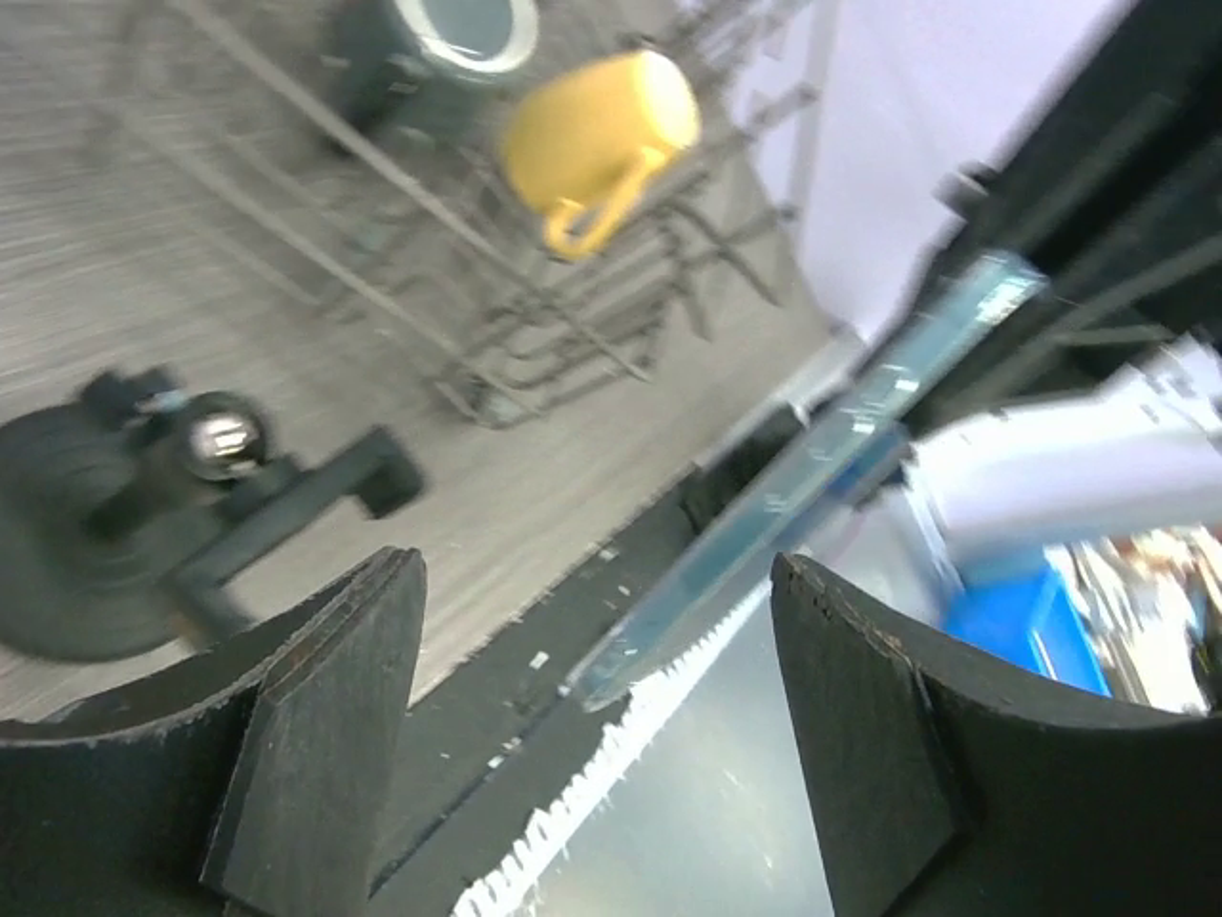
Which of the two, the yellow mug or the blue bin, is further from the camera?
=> blue bin
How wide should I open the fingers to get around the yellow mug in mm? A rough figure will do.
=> 120
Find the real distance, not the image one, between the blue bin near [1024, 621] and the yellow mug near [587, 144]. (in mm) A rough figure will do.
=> 652
